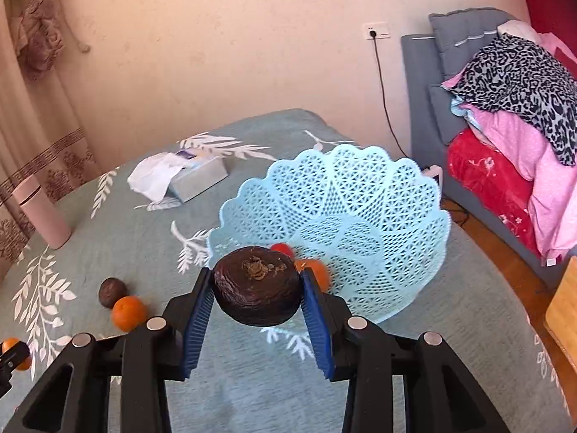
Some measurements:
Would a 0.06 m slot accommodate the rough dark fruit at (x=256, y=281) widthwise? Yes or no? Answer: Yes.
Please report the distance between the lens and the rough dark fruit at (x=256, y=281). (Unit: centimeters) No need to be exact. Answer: The camera is 10 cm from the rough dark fruit at (x=256, y=281).
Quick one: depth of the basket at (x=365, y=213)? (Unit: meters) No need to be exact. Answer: Roughly 0.26 m from the viewpoint.
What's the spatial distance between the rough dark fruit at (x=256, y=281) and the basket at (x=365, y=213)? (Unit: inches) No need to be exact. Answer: They're about 8 in apart.
